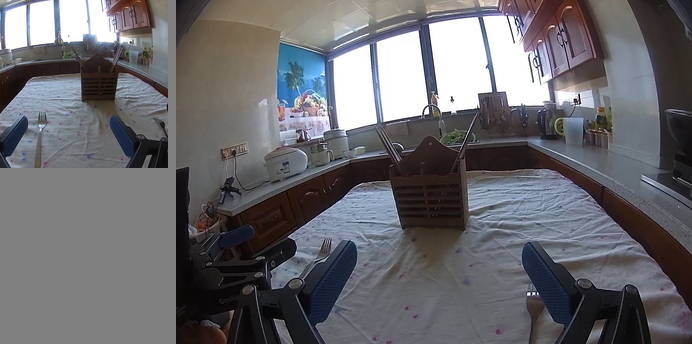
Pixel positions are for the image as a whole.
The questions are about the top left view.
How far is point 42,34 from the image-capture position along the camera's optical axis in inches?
71.40

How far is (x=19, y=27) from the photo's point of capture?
5.354ft

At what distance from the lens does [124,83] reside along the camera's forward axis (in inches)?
23.45

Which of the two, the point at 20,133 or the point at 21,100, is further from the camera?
the point at 21,100

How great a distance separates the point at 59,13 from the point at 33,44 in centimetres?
90.3

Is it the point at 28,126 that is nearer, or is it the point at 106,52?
the point at 28,126

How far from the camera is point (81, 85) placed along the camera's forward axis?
377 millimetres

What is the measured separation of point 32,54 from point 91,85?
178.8 cm

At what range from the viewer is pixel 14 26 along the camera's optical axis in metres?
1.592

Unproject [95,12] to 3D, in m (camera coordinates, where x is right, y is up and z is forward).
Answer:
(0.317, 1.576, 1.806)

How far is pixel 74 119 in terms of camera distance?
0.948 feet

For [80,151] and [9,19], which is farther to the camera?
[9,19]

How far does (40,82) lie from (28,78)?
91.7cm

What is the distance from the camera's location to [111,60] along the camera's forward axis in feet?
4.398

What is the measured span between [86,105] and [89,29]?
198.2 cm

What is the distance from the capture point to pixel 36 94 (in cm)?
44.3

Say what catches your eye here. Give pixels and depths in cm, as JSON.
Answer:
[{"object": "holder", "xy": [99, 84], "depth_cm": 38.0}]

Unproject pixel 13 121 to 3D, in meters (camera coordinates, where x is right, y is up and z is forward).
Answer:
(-0.224, -0.121, 0.247)
